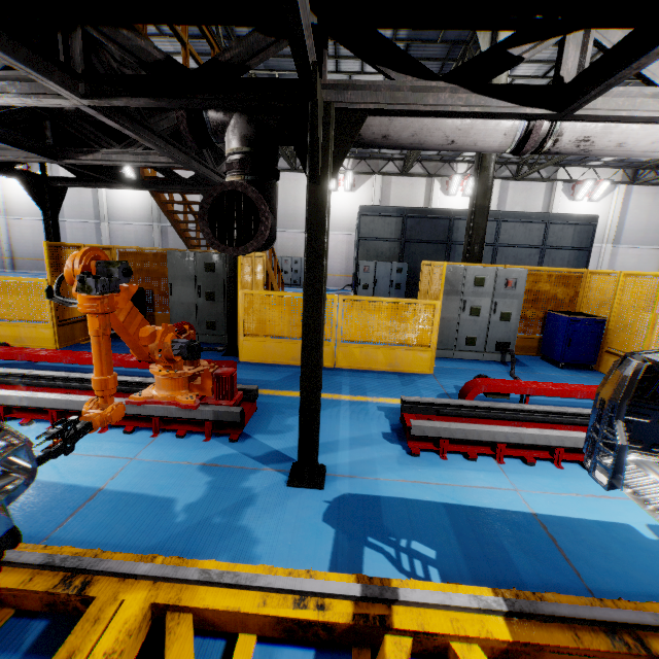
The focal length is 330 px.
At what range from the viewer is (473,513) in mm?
2992

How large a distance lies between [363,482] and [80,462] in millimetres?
2933

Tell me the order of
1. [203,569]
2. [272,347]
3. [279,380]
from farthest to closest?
[272,347] > [279,380] > [203,569]

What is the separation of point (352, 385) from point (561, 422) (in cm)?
307

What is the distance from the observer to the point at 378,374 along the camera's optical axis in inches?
258

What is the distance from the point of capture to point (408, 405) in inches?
180

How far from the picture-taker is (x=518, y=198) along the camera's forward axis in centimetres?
2262

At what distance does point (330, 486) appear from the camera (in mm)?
3250

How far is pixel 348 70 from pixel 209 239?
13.4 m

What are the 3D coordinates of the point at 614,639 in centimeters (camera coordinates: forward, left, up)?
(181, -157, -171)

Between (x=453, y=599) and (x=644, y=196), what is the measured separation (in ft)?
100

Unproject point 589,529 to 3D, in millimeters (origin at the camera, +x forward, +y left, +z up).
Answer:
(2869, -2264, -1744)

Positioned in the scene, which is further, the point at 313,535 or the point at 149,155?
the point at 149,155

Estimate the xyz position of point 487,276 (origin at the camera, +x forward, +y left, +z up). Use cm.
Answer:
(747, -358, 120)

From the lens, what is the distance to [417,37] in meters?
10.5

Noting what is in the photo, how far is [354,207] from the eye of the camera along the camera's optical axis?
920 inches

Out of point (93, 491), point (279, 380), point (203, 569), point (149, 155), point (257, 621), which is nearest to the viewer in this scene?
point (257, 621)

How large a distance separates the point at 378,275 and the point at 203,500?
40.3ft

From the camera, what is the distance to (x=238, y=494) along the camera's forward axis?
10.1ft

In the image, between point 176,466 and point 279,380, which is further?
point 279,380

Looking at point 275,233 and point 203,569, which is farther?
point 275,233

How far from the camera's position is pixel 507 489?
10.9 feet

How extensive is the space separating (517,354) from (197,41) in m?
14.3
